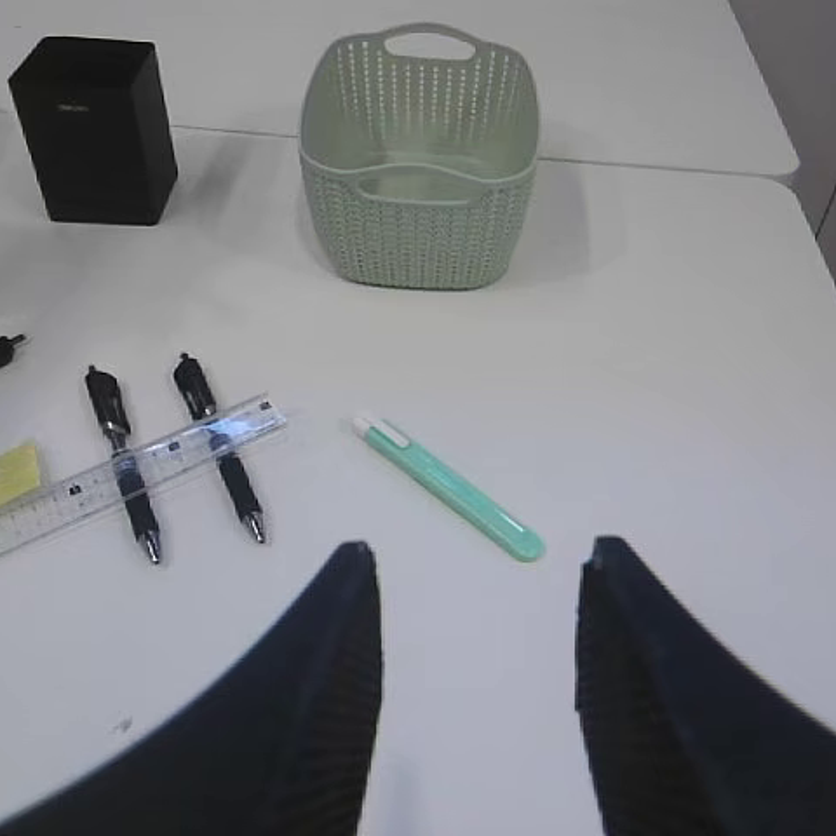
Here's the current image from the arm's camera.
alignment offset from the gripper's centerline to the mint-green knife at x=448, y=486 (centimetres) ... left 0.9 and down 15.9
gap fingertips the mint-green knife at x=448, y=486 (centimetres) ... 32.5
